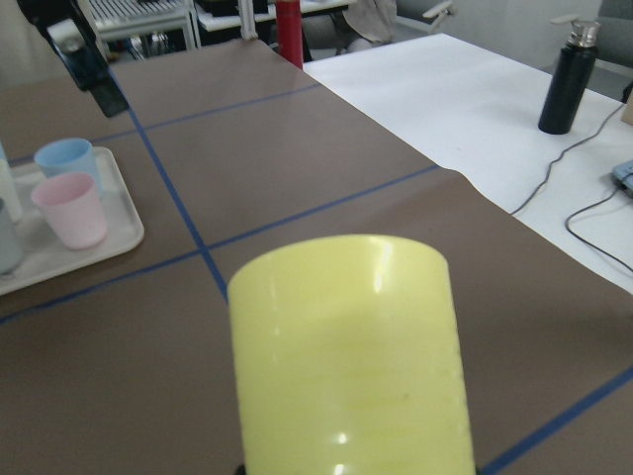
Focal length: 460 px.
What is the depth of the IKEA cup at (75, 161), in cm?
63.6
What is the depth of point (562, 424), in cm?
41.4
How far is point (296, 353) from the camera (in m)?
0.106
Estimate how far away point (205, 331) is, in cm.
50.7
